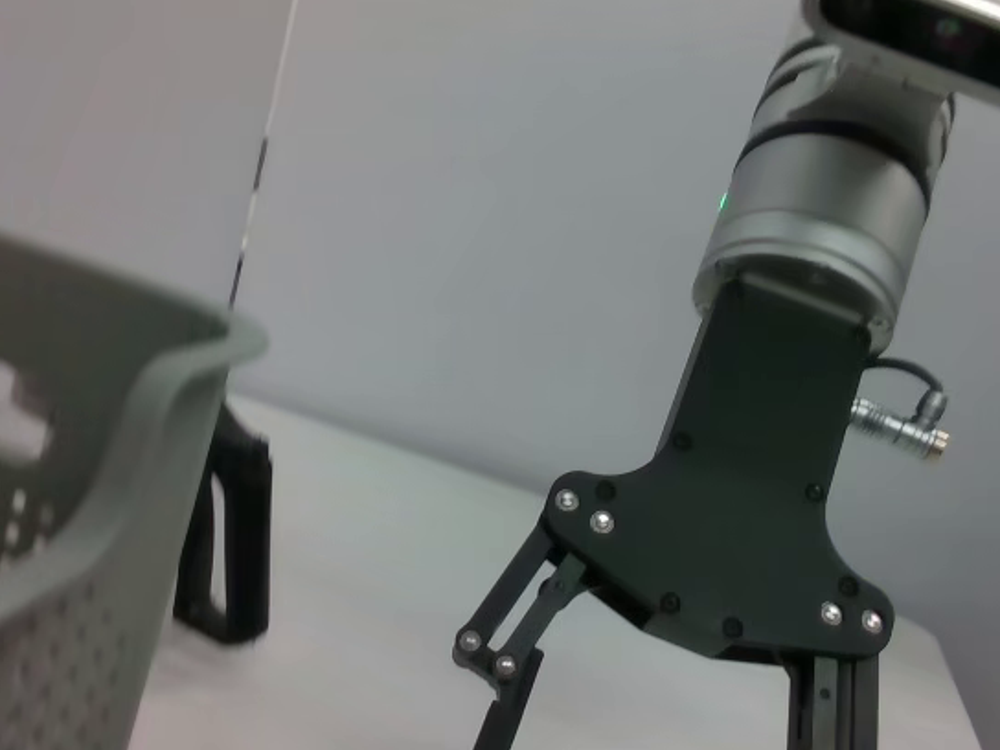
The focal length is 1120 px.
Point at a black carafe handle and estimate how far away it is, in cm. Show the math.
Position in the image: (228, 530)
Edges: (217, 641), (246, 430)
Size in pixels = sqrt((246 - 217)^2 + (641 - 430)^2) = 213 px
True size ≈ 9.3 cm
Distance = focal length * true size / size in pixels = 1120 * 9.3 / 213 = 48.9 cm
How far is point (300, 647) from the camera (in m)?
0.527
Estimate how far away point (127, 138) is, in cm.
71.9
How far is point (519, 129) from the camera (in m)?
0.820
